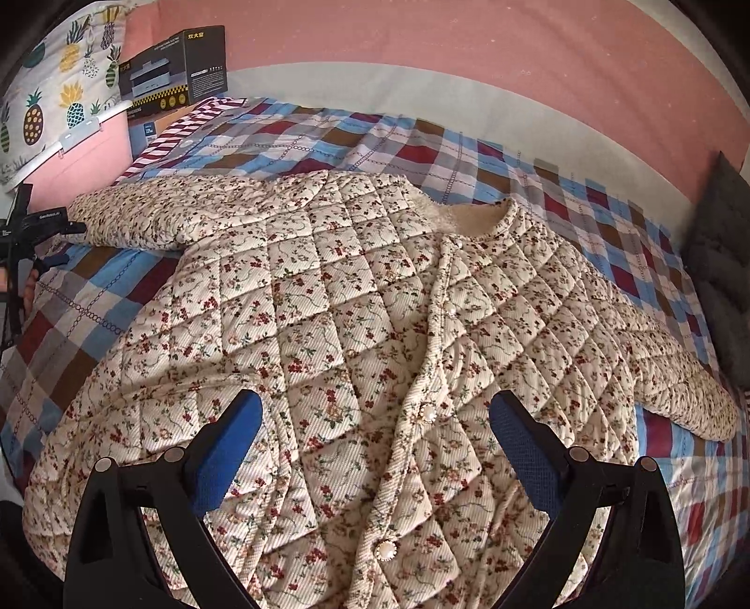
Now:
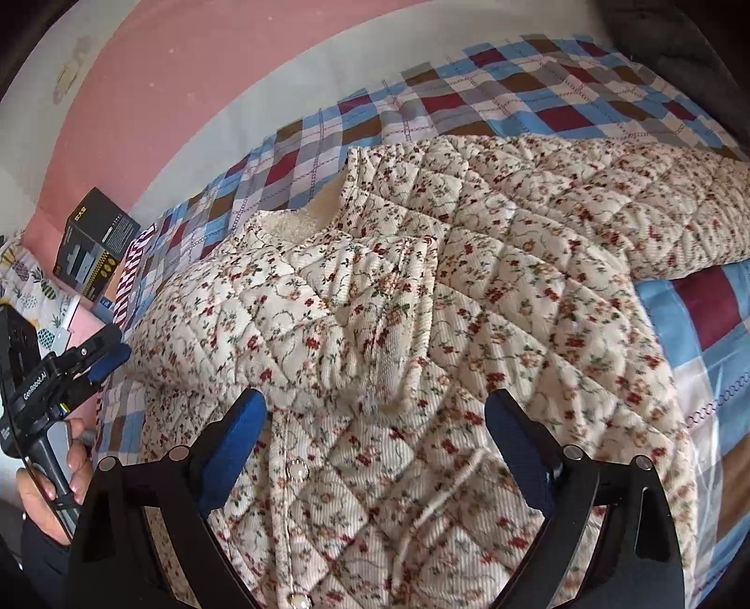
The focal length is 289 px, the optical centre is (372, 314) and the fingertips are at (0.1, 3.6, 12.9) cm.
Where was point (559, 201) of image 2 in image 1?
[619, 333]
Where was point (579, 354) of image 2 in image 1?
[610, 413]
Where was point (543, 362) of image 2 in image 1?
[595, 408]
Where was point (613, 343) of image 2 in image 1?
[623, 417]
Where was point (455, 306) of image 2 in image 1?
[560, 351]
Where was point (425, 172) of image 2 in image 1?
[557, 260]
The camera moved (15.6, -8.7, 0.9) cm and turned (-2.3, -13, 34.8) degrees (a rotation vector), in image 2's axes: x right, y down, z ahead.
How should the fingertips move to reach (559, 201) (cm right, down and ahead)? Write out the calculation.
In image 1: (619, 333)
Lens distortion: too large to triangulate
Estimated depth: about 16.2 cm
Right of the camera: about 13.3 cm
Down from the camera: about -8.0 cm
From the fingertips = (right, down, depth) - fingertips = (13.3, -8.0, 16.2) - (0.1, 3.6, 12.9) = (13.2, -11.6, 3.3) cm
If I closed now, would that point be between the fingertips? no
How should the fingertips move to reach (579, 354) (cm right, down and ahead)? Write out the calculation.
In image 1: (610, 413)
Lens distortion: too large to triangulate
Estimated depth: about 11.9 cm
Right of the camera: about 10.6 cm
Down from the camera: about 2.1 cm
From the fingertips = (right, down, depth) - fingertips = (10.6, 2.1, 11.9) - (0.1, 3.6, 12.9) = (10.5, -1.5, -1.0) cm
If I closed now, would that point be between the fingertips? no
